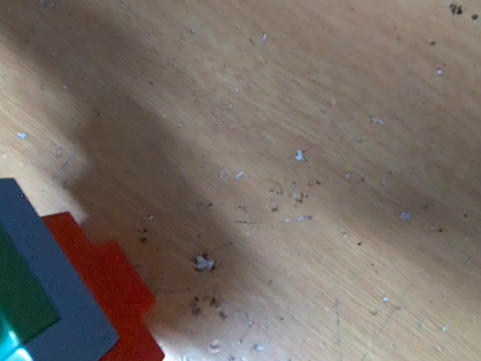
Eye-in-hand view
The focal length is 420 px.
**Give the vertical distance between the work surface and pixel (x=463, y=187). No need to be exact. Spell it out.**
zero millimetres

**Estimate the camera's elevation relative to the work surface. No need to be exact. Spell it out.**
one hundred sixty-nine millimetres

